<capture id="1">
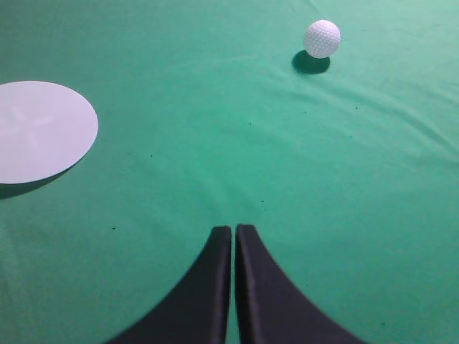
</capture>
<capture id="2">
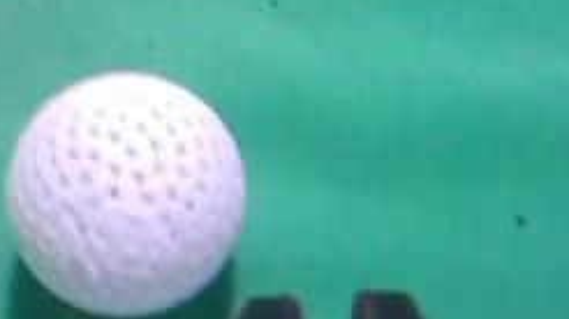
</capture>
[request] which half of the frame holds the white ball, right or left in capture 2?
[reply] left
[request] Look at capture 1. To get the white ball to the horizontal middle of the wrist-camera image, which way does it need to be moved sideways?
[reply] left
